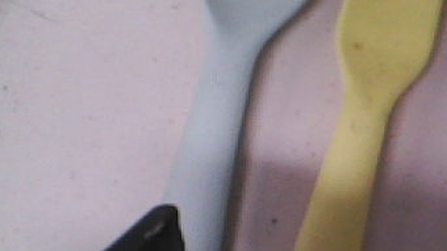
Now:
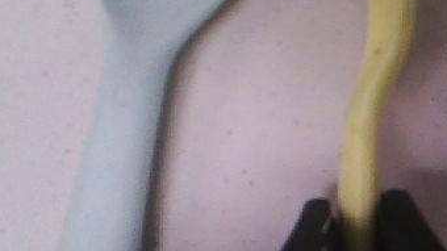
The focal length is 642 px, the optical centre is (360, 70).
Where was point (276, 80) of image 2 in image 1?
[336, 73]
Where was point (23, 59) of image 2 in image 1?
[139, 47]
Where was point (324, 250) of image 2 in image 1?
on the gripper
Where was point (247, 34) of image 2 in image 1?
[315, 36]
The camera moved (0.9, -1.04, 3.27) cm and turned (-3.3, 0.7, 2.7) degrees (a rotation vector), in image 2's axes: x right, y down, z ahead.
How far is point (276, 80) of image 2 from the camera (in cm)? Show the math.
Match in image 1: (336, 73)
Lens distortion: small
With the camera's turn undone = (336, 73) rotated by (3.3, -0.7, -2.7) degrees = (327, 37)
Parallax in x = 327 - 276 = 51 px
Pixels from centre = 327 - 360 = -33 px
Depth = (focal length · move right - pixels from centre · move ahead) / parallax = (642 · 0.9 - (-33) · 3.27) / 51 = (577.8 - (-107.91)) / 51 = 685.71 / 51 = 13.4 cm
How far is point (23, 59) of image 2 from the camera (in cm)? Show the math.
Match in image 1: (139, 47)
Lens distortion: small
With the camera's turn undone = (139, 47) rotated by (3.3, -0.7, -2.7) degrees = (128, 20)
Parallax in x = 128 - 23 = 105 px
Pixels from centre = 128 - 360 = -232 px
Depth = (focal length · move right - pixels from centre · move ahead) / parallax = (642 · 0.9 - (-232) · 3.27) / 105 = (577.8 - (-758.64)) / 105 = 1336.44 / 105 = 12.7 cm
